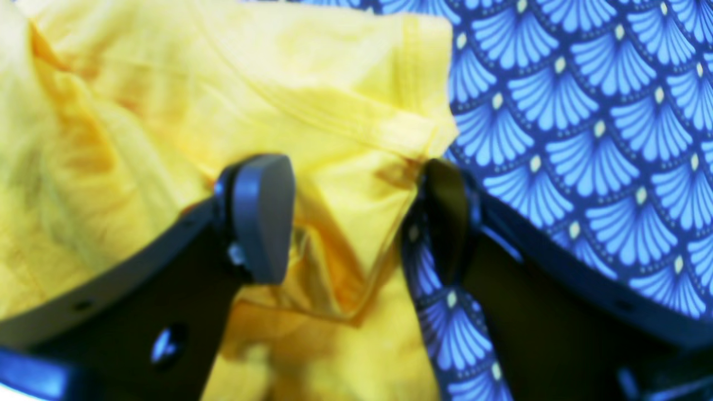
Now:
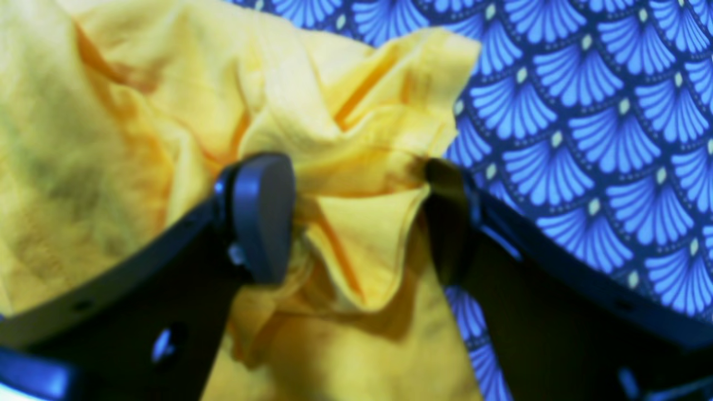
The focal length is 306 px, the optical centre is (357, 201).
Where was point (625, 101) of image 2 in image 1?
[600, 123]
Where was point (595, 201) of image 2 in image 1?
[575, 225]
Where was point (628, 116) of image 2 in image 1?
[604, 138]
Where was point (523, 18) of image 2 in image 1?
[495, 45]
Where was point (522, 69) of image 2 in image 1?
[497, 95]
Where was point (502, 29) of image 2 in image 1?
[474, 57]
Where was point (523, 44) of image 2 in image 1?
[496, 70]
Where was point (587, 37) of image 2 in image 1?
[560, 59]
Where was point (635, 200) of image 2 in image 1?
[615, 221]
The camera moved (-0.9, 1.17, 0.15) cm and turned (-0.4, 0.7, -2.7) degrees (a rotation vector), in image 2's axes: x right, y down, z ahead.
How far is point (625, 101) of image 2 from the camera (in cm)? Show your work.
Same point in image 1: (600, 123)
Lens distortion: small
With the camera's turn undone = (600, 123) rotated by (0.4, -0.7, 2.7) degrees = (598, 133)
Disparity in y = 133 − 101 = 32 px
Pixels from centre = 133 − 201 = -68 px
Depth = (focal length × move down − pixels from centre × move ahead) / disparity = (306 × 1.17 − (-68) × 0.15) / 32 = (358.02 − (-10.2)) / 32 = 368.22 / 32 = 11.5 cm
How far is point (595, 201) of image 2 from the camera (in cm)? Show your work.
Same point in image 1: (575, 225)
Lens distortion: small
With the camera's turn undone = (575, 225) rotated by (0.4, -0.7, 2.7) degrees = (568, 233)
Disparity in y = 233 − 201 = 32 px
Pixels from centre = 233 − 201 = 32 px
Depth = (focal length × move down − pixels from centre × move ahead) / disparity = (306 × 1.17 − 32 × 0.15) / 32 = (358.02 − 4.8) / 32 = 353.22 / 32 = 11.0 cm
